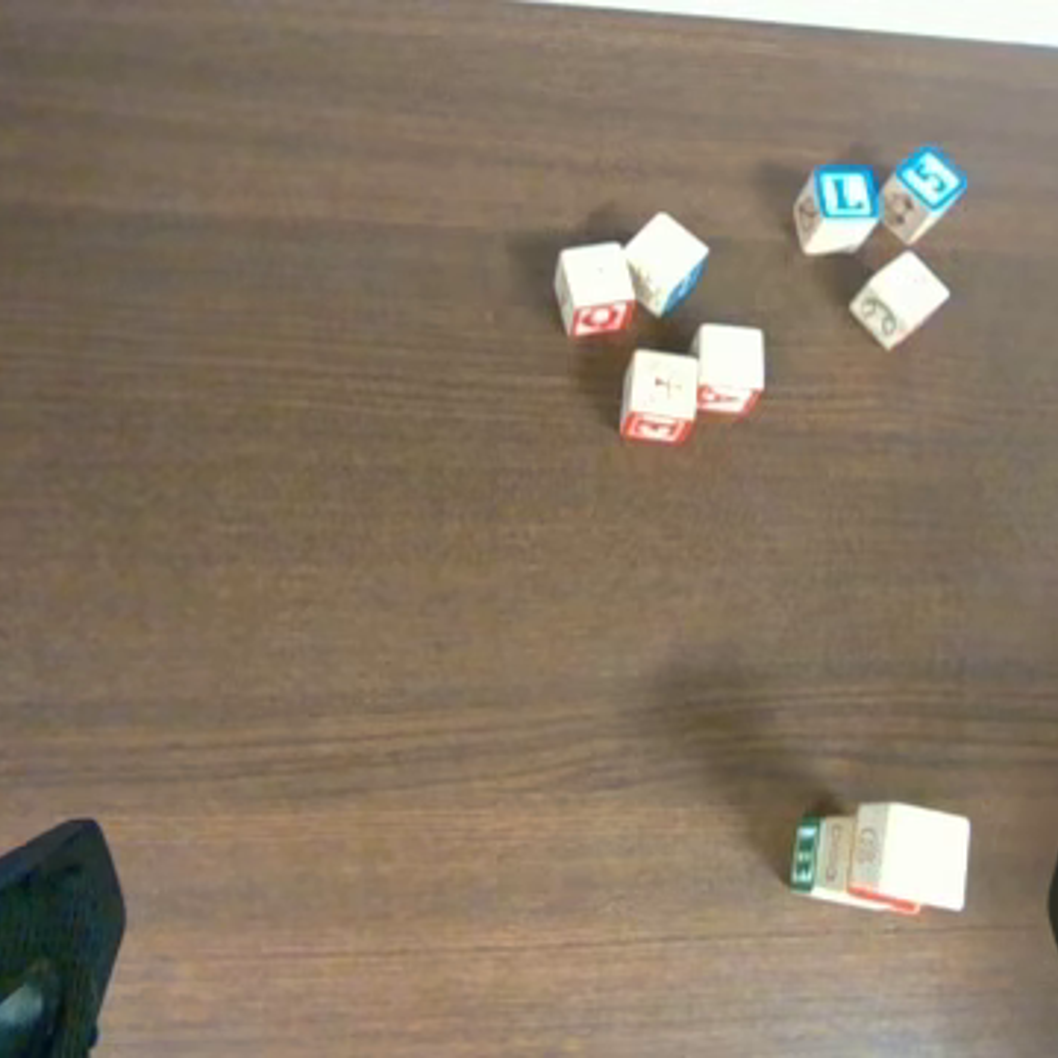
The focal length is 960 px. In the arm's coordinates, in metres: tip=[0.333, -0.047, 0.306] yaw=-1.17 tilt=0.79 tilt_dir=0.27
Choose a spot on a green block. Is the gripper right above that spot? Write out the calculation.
Green block: at (809, 853)
Spot straight below the gripper: (488, 853)
Gap right in the image ≈ 0.135 m
Gap up in the image ≈ 0.000 m
Image right, in the arm's axes = (cos(yaw), sin(yaw)) = (cos(-1.17), sin(-1.17)) = (0.390, -0.921)
Image up, in the arm's axes = (-sin(yaw), cos(yaw)) = (0.921, 0.390)
Move = gap right · image right + gap up · image up = 0.135 · (0.390, -0.921) + 0.000 · (0.921, 0.390) = (0.053, -0.124) m
Goal = tip + move = (0.333, -0.047) + (0.053, -0.124) = (0.386, -0.171) m
Distance to move = √(0.053² + (-0.124)²) = 0.135 m
Lined up (within 0.02 m)? 0.135 ≥ 0.02, so no
